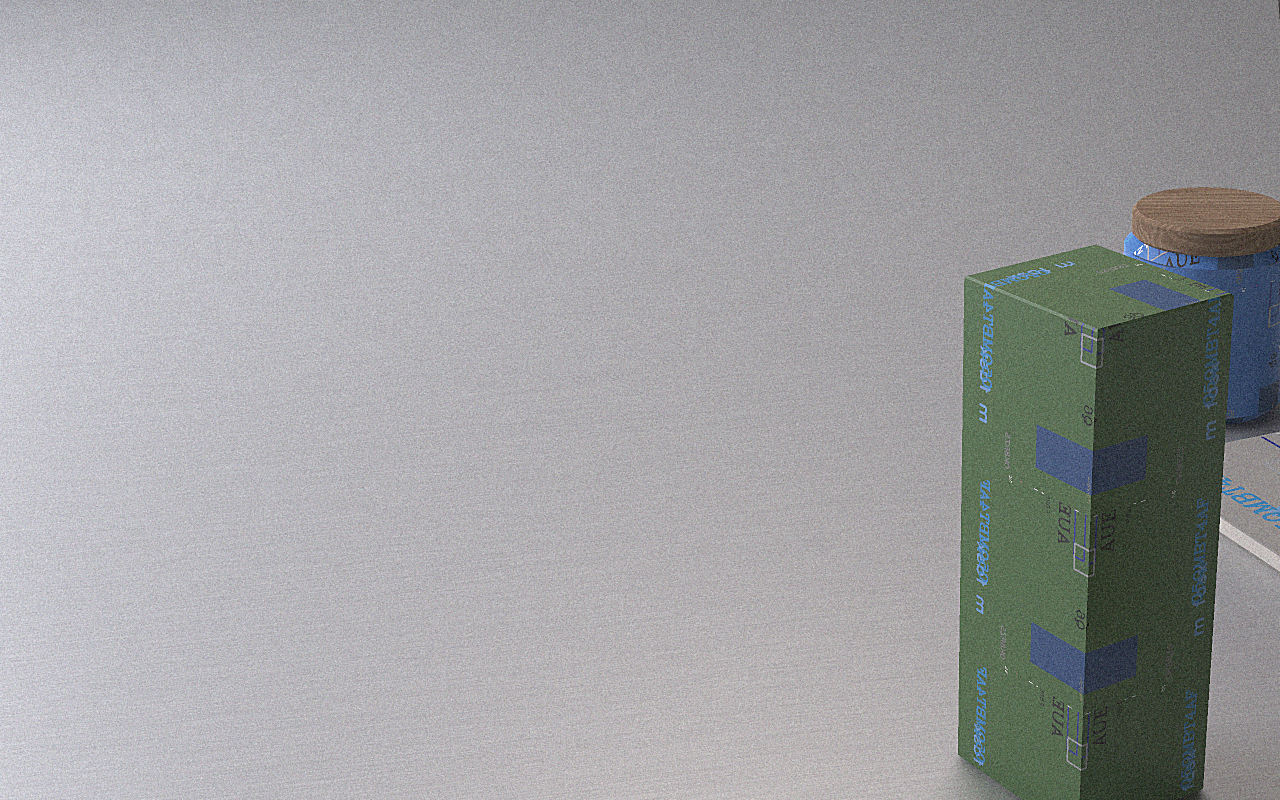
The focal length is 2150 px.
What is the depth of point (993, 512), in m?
0.785
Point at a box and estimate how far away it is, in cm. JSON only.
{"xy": [1090, 524], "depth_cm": 73.7}
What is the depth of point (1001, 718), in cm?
81.0
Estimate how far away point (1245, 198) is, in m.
1.143
